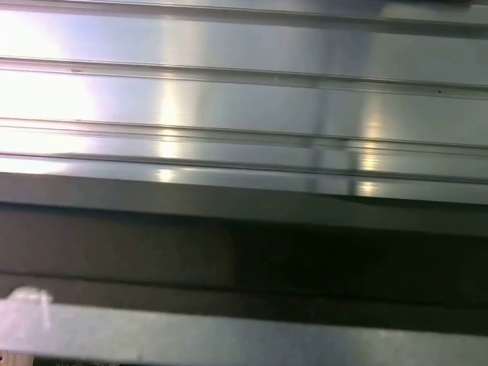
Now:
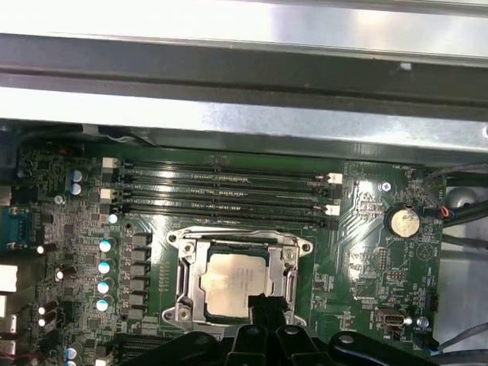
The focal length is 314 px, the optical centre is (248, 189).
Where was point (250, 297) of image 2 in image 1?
out of view
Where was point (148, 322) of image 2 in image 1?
out of view
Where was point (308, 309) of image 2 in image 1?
out of view
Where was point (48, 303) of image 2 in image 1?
out of view
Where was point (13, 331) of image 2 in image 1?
out of view
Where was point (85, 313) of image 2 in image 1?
out of view
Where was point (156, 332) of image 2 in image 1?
out of view
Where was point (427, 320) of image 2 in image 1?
out of view
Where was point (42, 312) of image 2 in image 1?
out of view
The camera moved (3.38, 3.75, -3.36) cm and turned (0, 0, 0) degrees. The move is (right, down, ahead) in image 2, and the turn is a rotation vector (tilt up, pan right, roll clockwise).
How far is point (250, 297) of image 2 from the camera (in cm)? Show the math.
Match in image 1: out of view, so can't triangulate
Estimated depth ≈ 16.0 cm
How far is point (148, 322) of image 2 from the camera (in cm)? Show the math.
Match in image 1: out of view, so can't triangulate
Estimated depth ≈ 22.6 cm
